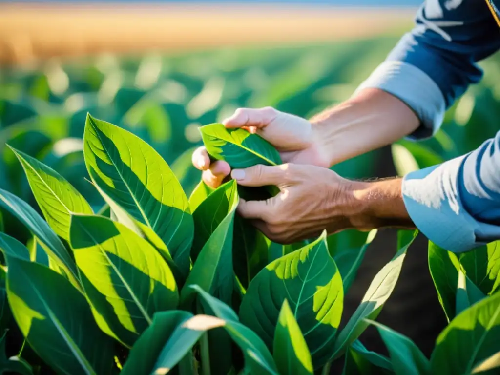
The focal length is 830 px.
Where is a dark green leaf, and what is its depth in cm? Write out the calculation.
Location: (139, 185)
Edges: (87, 117), (189, 266)
Size in the image = √((189 - 87)² + (266 - 117)²) = 181 px
Real size ≈ 23.0 cm
Depth = focal length × real size / size in the image = 830 × 23.0 / 181 = 105.5 cm
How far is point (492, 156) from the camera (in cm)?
106.6
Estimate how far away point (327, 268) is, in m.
1.01
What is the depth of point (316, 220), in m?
1.20
